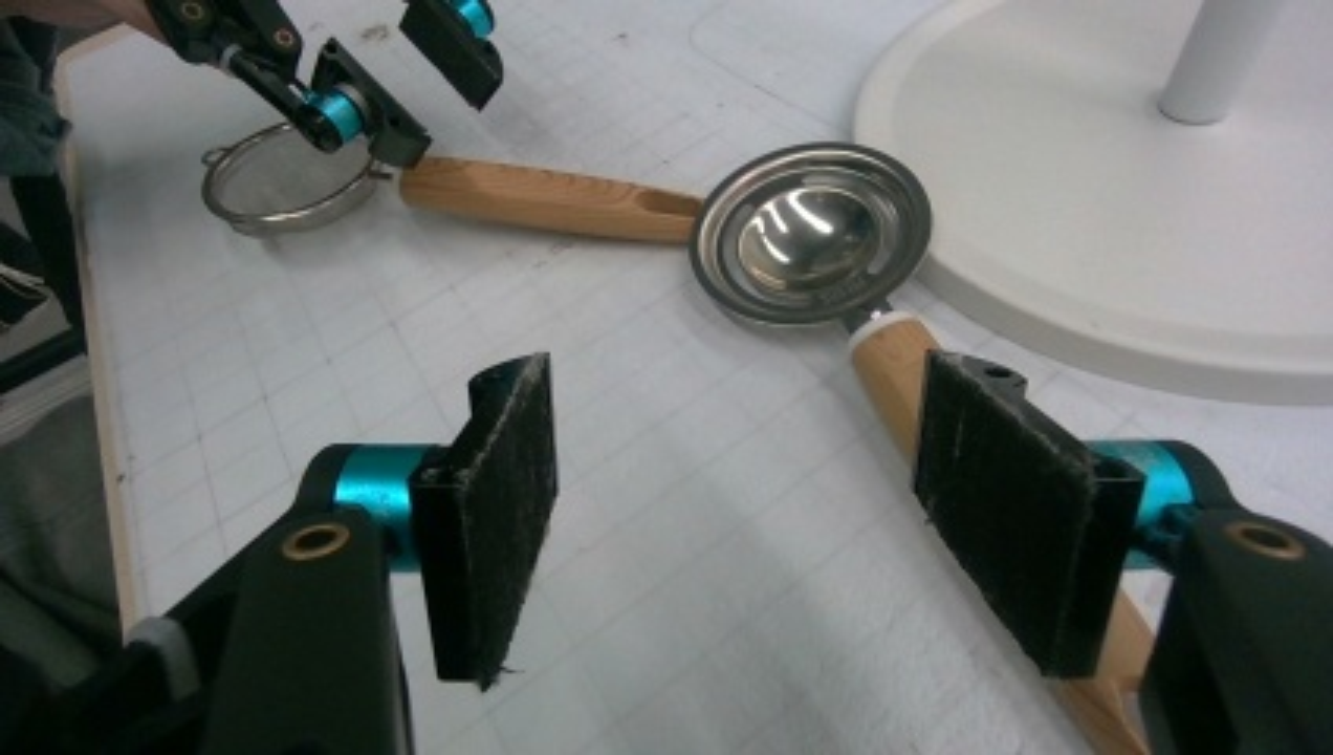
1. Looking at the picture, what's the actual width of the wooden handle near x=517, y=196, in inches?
around 0.8 inches
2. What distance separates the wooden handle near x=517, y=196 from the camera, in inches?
around 9.3 inches
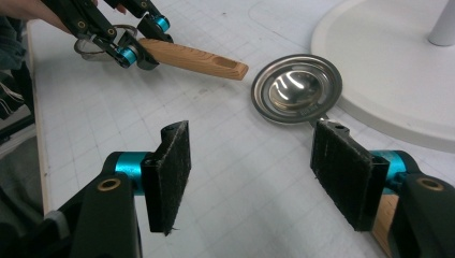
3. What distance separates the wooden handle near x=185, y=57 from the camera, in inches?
around 8.3 inches
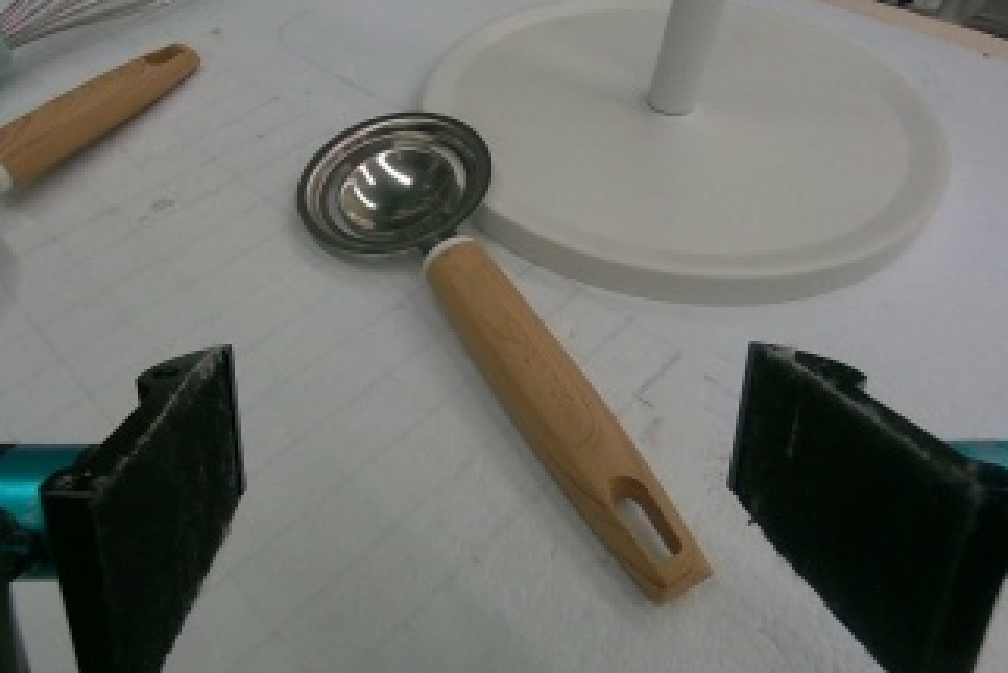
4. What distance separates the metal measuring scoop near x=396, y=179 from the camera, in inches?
around 10.0 inches
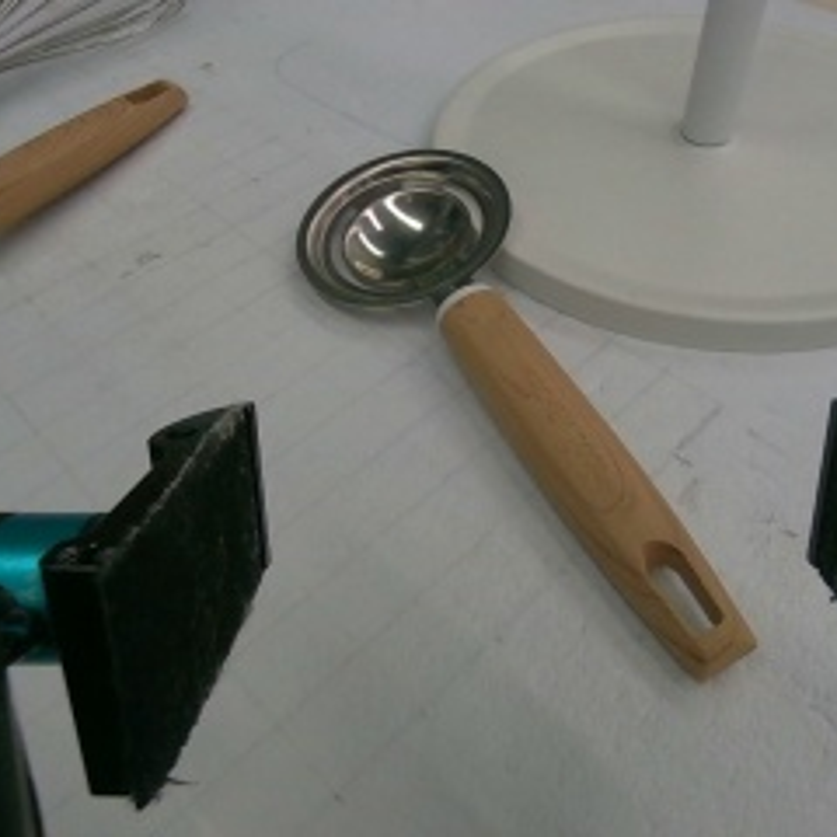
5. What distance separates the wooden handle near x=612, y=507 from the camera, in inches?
around 7.0 inches
